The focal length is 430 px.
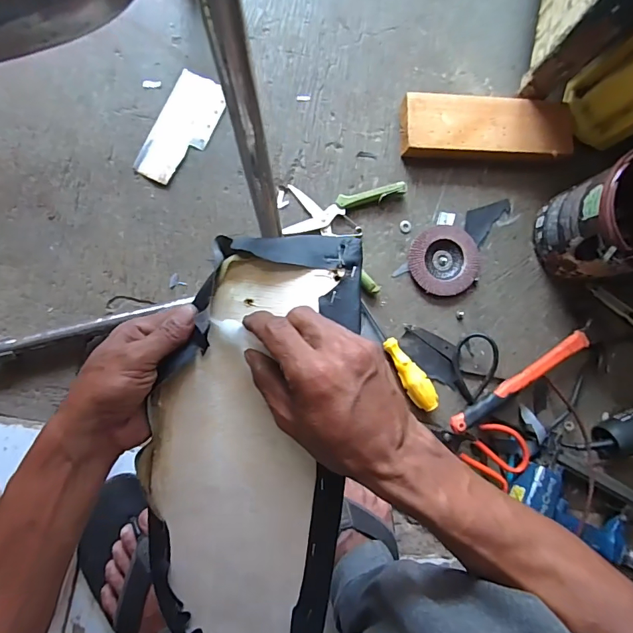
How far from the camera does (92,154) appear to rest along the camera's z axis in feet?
1.833

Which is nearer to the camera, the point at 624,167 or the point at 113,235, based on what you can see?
the point at 624,167

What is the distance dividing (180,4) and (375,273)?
455 millimetres

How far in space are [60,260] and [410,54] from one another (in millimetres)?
556

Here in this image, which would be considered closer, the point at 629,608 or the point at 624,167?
the point at 629,608

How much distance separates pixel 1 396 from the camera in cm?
52.3

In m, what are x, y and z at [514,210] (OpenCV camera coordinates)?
(0.286, -0.154, 0.617)

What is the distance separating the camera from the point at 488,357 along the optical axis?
0.593 meters

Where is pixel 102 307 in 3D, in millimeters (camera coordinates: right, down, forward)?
(-275, -12, 551)

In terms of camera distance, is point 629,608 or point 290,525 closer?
point 629,608

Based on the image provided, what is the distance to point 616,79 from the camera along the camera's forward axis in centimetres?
55.7

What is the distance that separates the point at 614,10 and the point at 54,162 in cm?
67.4

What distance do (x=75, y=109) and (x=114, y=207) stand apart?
13.7 centimetres

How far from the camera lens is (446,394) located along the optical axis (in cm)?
59.3

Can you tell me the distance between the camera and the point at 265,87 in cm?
58.8

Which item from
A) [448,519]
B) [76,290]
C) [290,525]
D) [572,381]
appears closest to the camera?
[448,519]

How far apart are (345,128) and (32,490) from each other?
1.775ft

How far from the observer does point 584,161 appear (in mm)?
648

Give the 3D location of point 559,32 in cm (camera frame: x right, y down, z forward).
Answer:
(29.1, -34.0, 51.1)

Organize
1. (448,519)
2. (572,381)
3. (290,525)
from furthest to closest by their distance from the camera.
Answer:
1. (572,381)
2. (290,525)
3. (448,519)

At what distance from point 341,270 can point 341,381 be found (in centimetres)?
11.7

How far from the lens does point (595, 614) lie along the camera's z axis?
0.885 ft

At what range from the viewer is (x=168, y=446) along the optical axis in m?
0.360
